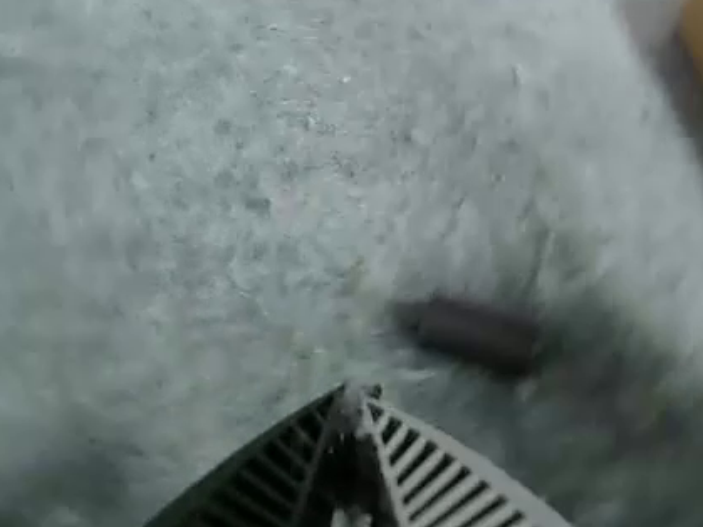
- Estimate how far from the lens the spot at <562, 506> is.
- 198 mm
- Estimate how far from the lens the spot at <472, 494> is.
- 99 mm
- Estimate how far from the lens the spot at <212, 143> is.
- 277 mm
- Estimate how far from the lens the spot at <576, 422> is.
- 214 mm
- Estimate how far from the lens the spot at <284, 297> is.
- 237 mm
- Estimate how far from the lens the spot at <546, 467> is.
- 205 mm
